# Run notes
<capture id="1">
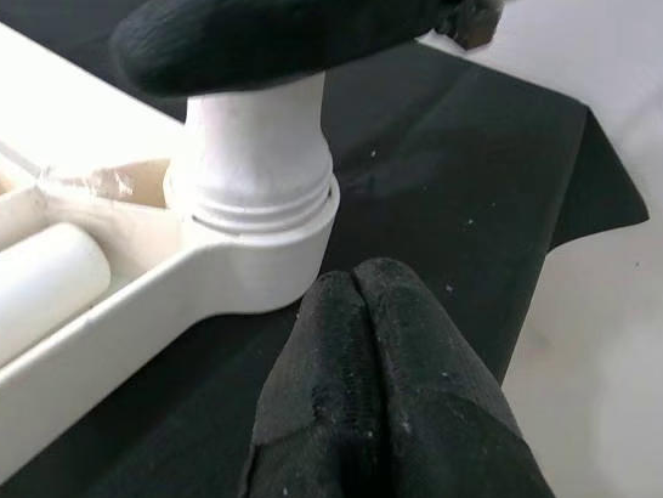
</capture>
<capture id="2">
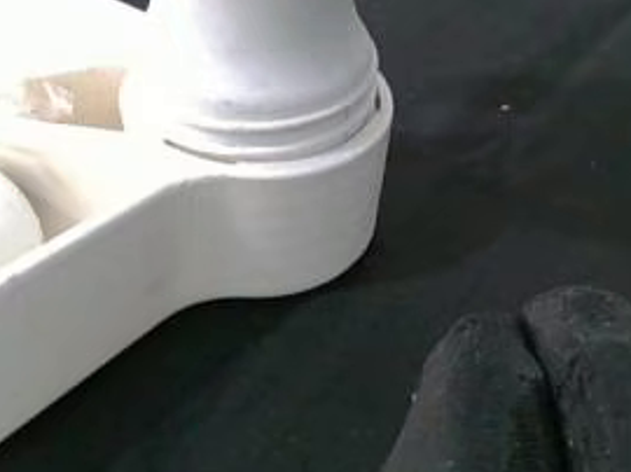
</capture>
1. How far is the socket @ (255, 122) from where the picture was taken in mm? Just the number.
198
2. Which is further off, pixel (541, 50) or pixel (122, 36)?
pixel (541, 50)
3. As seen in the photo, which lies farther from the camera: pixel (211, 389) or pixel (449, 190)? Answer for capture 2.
pixel (449, 190)
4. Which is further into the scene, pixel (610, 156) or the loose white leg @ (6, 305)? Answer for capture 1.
pixel (610, 156)
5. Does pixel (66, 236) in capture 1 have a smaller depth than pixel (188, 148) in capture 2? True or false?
True
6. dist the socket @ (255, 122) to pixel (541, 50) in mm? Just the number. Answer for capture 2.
163
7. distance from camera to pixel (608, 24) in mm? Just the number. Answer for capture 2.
343
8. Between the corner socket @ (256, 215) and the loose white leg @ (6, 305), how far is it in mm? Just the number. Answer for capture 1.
78
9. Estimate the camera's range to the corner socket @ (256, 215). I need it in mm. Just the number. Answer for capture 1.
160
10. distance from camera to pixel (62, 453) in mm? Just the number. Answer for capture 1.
143
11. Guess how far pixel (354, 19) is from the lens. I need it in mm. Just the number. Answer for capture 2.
203
